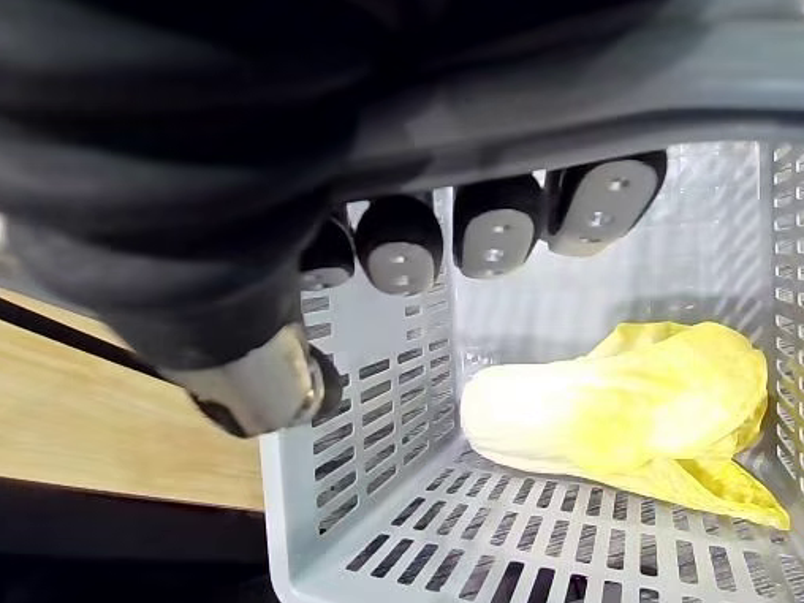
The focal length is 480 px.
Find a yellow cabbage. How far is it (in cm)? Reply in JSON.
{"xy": [630, 407], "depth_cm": 29.4}
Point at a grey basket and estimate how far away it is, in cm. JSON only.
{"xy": [366, 386], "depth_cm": 29.3}
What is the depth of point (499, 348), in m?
0.38
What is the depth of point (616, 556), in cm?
24.3
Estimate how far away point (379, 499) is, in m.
0.30
